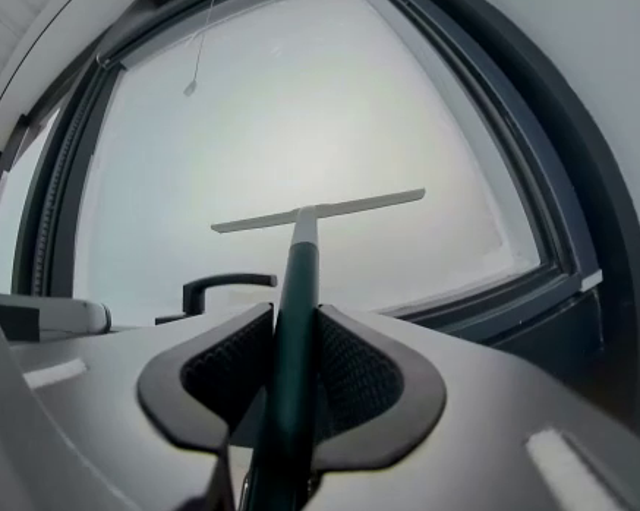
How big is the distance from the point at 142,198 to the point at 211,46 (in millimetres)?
409

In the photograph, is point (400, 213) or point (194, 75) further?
point (194, 75)

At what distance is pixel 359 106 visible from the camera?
10.64 inches

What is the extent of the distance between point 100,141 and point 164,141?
0.28m

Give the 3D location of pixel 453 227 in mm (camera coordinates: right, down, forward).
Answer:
(155, -26, 240)

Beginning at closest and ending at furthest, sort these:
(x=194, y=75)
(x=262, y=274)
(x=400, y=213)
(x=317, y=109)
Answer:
(x=262, y=274), (x=400, y=213), (x=317, y=109), (x=194, y=75)

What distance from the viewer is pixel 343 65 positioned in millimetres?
281

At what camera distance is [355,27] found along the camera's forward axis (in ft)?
0.94

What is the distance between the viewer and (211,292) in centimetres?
25.7

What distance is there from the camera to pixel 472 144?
0.761 ft

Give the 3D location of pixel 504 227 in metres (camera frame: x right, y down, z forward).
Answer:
(0.219, -0.022, 0.225)

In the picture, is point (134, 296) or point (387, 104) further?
point (134, 296)

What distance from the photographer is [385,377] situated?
0.214 ft

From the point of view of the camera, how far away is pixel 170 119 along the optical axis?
1.072ft

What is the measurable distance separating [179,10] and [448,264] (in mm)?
786

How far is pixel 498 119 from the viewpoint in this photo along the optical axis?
0.17 m

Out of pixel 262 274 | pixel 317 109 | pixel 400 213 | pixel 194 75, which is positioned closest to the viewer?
pixel 262 274

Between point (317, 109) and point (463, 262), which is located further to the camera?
point (317, 109)

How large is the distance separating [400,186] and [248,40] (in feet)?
1.52

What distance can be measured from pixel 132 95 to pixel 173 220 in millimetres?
454

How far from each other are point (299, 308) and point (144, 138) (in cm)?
48.7

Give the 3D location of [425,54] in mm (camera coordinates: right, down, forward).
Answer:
(169, -287, 231)

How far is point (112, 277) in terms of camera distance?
0.30 m
